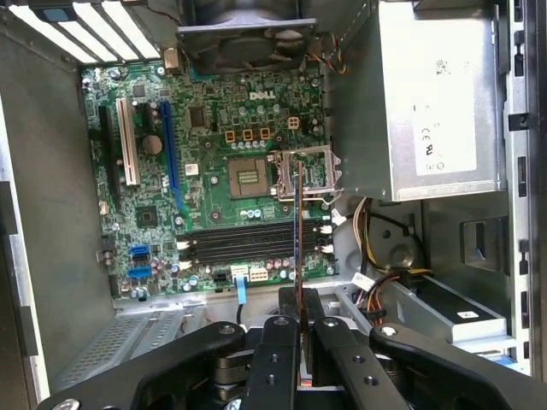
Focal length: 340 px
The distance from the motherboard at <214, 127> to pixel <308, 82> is 4 inches.
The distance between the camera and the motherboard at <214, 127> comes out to 14 inches.
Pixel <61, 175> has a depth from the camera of 12 inches.
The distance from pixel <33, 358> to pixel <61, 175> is 6 inches.
